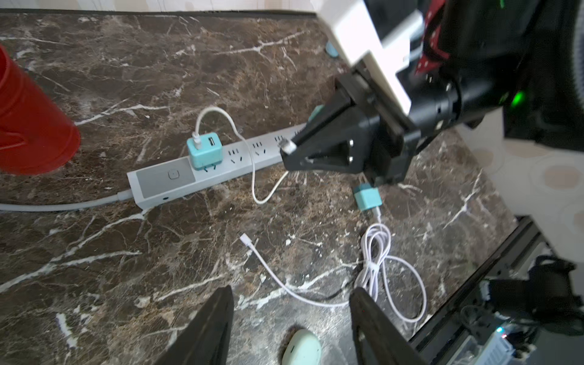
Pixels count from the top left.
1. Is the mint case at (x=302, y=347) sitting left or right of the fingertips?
right
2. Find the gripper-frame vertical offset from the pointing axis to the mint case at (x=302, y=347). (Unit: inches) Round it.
down: 8
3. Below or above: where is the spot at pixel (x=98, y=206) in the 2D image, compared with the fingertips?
above
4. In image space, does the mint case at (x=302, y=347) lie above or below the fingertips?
below
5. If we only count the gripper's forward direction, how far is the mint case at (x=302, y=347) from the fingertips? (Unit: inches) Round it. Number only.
3
